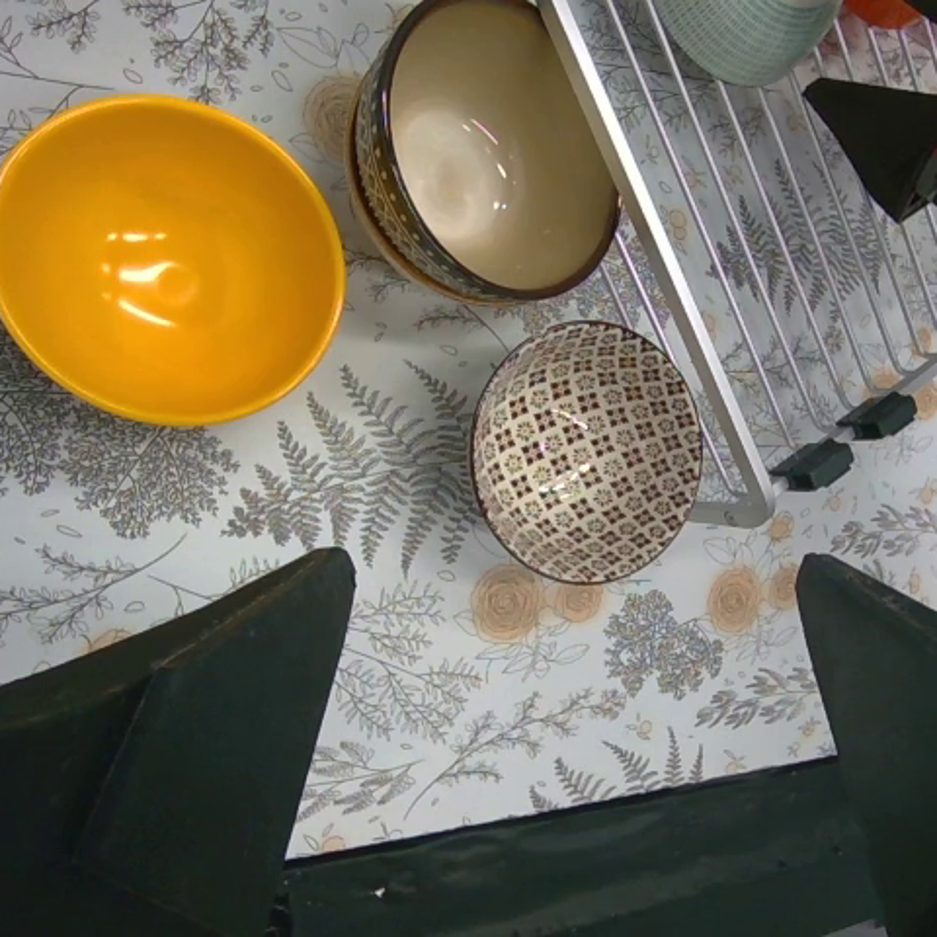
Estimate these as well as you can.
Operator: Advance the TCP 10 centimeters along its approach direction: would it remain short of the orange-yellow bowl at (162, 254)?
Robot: Yep.
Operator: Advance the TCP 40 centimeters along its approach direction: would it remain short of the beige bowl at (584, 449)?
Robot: Nope.
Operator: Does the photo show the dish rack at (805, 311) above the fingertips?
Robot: Yep.
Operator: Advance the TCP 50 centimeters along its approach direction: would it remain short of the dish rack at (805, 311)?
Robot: Nope.
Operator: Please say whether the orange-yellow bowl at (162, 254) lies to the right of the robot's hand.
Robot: Nope.
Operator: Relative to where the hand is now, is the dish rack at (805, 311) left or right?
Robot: Right.
